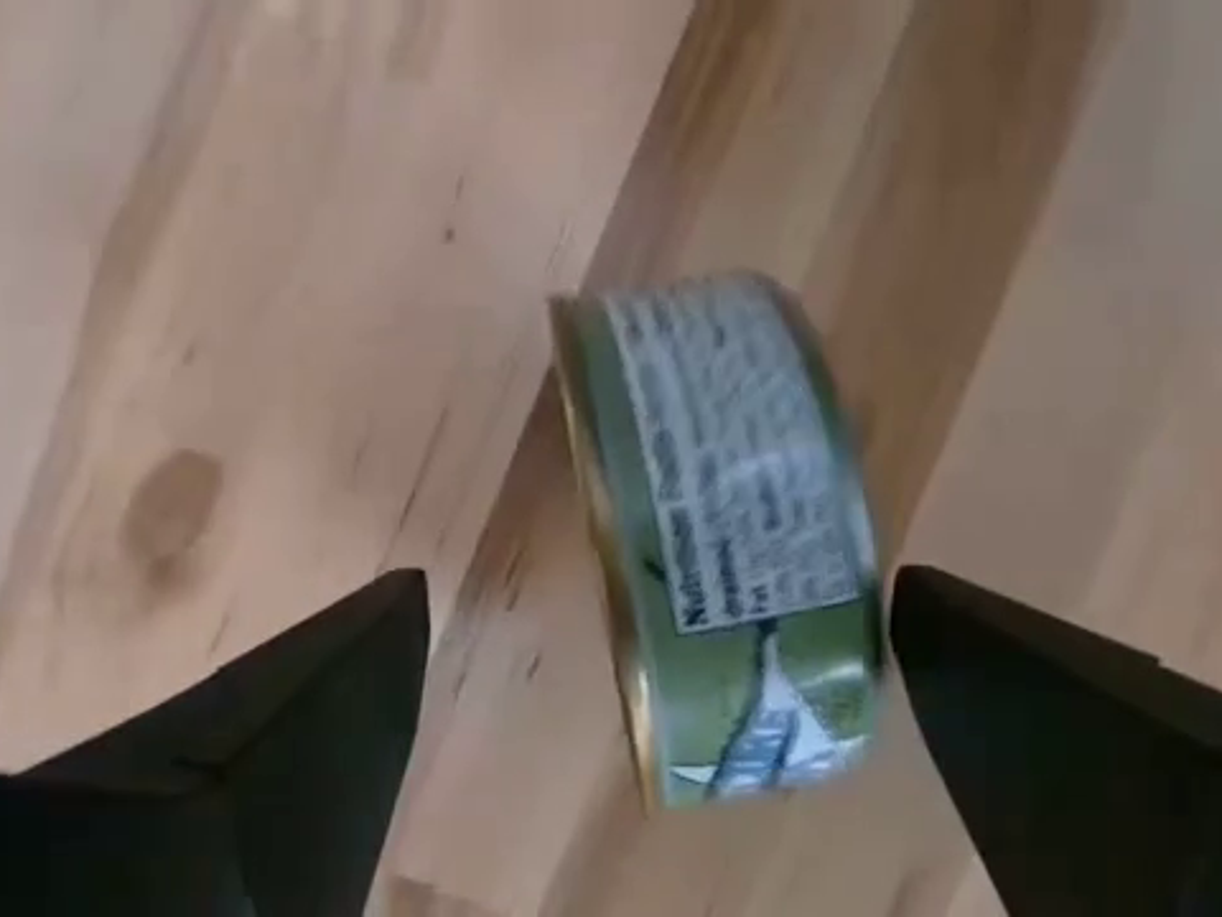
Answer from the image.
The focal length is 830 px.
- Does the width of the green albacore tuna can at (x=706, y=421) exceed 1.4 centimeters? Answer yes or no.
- Yes.
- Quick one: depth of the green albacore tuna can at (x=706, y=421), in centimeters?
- 10.0 centimeters.
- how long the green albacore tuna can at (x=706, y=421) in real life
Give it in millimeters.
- 69 millimeters.
